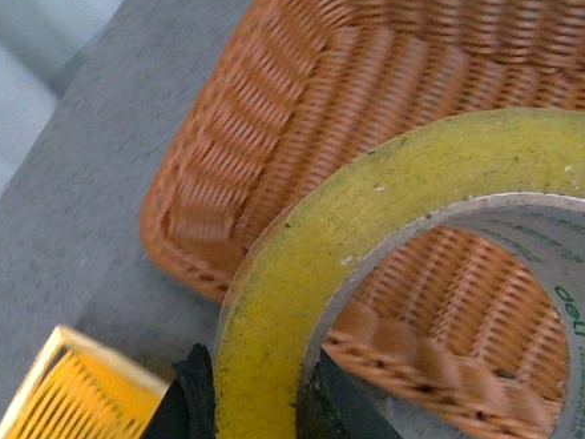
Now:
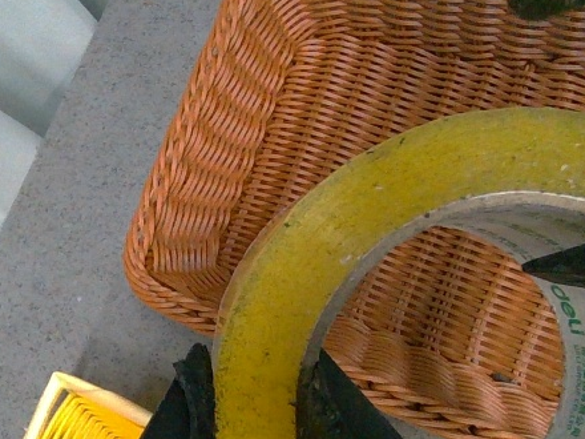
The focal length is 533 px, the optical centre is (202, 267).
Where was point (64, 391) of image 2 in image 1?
[64, 347]
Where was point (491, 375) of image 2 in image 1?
[495, 371]
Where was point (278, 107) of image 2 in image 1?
[306, 89]
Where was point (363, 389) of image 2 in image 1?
[373, 368]
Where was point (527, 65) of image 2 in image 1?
[557, 73]
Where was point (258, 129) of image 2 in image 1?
[284, 109]
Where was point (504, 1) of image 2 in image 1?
[543, 6]
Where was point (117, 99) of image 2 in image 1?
[141, 67]
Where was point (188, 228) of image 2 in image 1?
[205, 197]
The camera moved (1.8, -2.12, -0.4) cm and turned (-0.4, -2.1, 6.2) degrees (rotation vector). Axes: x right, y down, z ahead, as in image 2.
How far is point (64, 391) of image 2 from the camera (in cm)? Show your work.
In image 1: (64, 347)
Lens distortion: small
Without the rotation = (64, 347) rotated by (0.4, 2.1, -6.2) degrees = (94, 356)
Parallax in y = 356 - 391 = -35 px
Pixels from centre = 356 - 267 = 89 px
Depth = (focal length * move down - pixels from centre * move ahead) / parallax = (533 * (-2.12) - 89 * (-0.4)) / (-35) = (-1129.96 - (-35.6)) / (-35) = -1094.36 / (-35) = 31.3 cm
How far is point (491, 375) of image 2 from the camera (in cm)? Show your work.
In image 1: (495, 371)
Lens distortion: small
Without the rotation = (495, 371) rotated by (0.4, 2.1, -6.2) degrees = (530, 335)
Parallax in y = 335 - 375 = -40 px
Pixels from centre = 335 - 267 = 68 px
Depth = (focal length * move down - pixels from centre * move ahead) / parallax = (533 * (-2.12) - 68 * (-0.4)) / (-40) = (-1129.96 - (-27.2)) / (-40) = -1102.76 / (-40) = 27.6 cm
